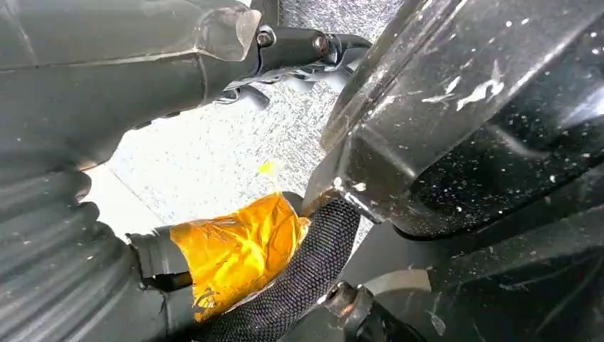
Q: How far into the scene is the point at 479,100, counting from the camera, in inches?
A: approximately 2.4 inches
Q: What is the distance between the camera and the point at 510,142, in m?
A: approximately 0.066 metres
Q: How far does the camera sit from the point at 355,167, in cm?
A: approximately 7.4 centimetres
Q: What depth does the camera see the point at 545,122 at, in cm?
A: approximately 6.2 centimetres
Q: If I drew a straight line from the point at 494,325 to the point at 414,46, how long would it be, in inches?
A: approximately 2.3 inches
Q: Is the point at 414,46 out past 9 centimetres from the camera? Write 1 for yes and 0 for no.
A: 0
